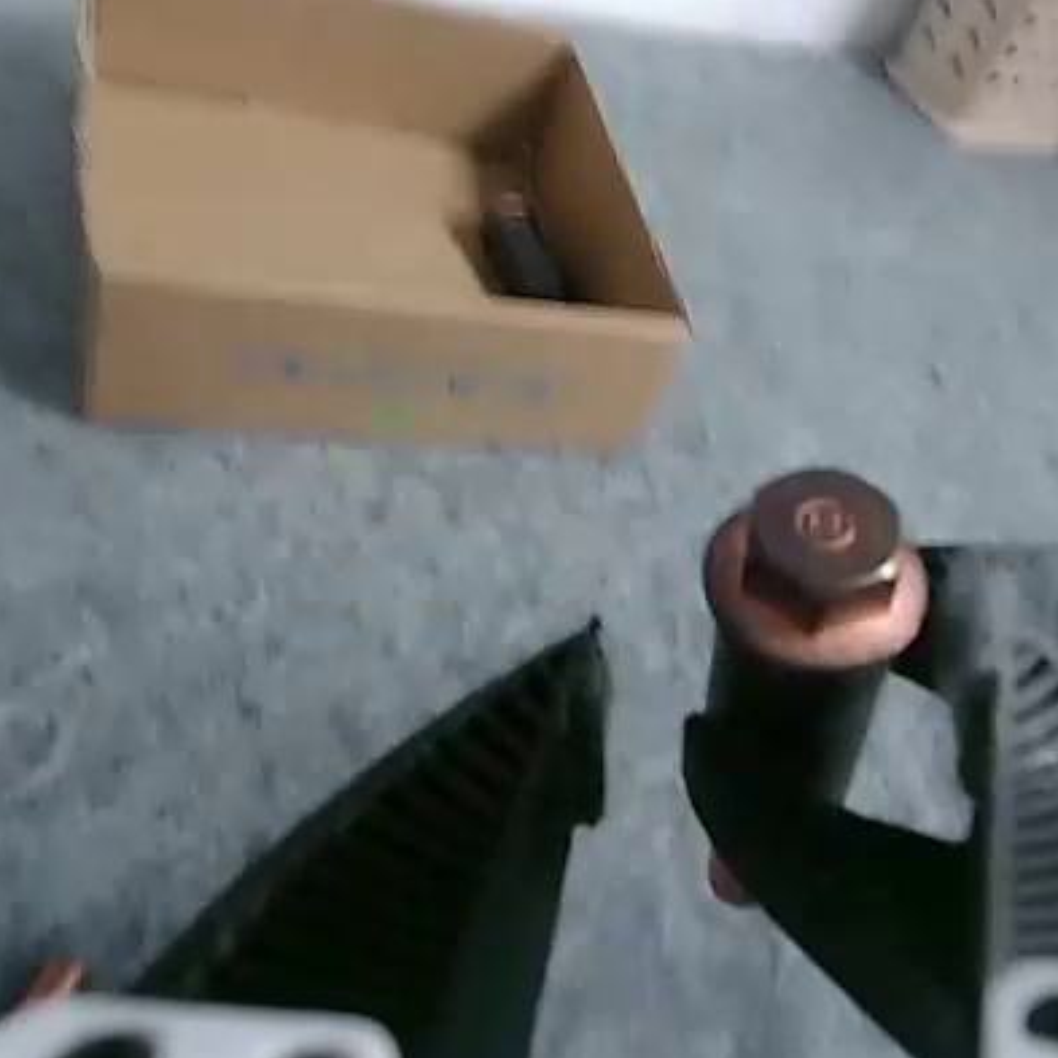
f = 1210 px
I'm curious how wide the copper-coloured hex-head bolt at (x=825, y=531) is. Answer in a sentence.
It's about 1.4cm across.
Which is closer to the camera if you compare the box at (x=300, y=141) and the copper-coloured hex-head bolt at (x=825, y=531)? Answer in a sentence.
That's the copper-coloured hex-head bolt.
